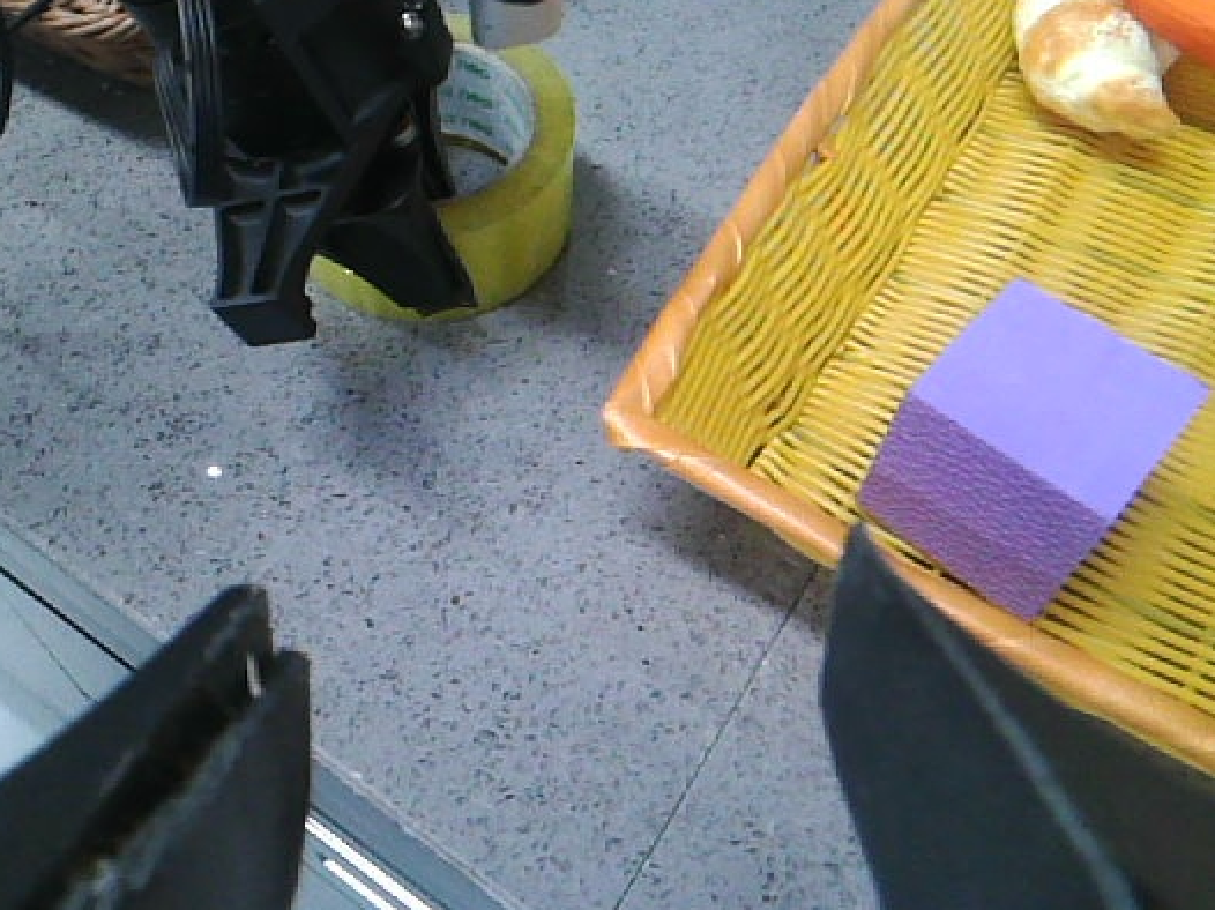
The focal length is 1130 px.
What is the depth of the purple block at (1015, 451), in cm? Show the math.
Physical size ≈ 8.0 cm
Edge pixels: (938, 558), (1105, 329)
Size in the image = √((1105 - 938)² + (558 - 329)²) = 283 px
Distance from the camera = focal length · physical size / size in the image = 1130 · 8.0 / 283 = 31.9 cm
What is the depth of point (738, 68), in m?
0.501
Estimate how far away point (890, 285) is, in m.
0.414
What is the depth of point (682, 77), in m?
0.497
